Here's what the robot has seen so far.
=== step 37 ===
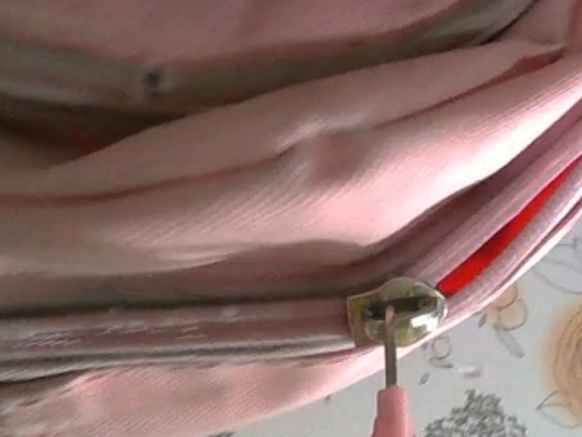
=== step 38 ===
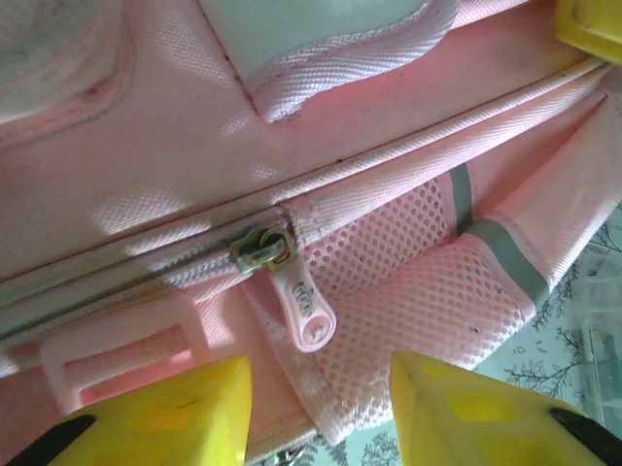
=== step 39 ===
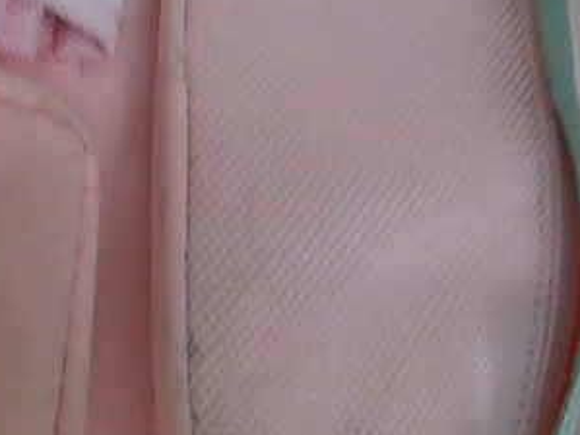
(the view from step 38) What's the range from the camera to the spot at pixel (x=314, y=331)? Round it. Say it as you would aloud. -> Ten centimetres
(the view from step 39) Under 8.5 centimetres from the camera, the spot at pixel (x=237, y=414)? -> No
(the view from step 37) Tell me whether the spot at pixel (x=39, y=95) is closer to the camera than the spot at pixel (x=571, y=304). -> Yes
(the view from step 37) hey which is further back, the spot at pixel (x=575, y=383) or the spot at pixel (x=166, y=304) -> The spot at pixel (x=575, y=383)
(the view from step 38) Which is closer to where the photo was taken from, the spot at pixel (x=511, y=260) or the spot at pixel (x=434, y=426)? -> The spot at pixel (x=434, y=426)
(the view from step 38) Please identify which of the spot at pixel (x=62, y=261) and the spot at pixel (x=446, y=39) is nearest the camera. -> The spot at pixel (x=62, y=261)
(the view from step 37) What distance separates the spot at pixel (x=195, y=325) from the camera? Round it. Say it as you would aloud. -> Thirteen centimetres
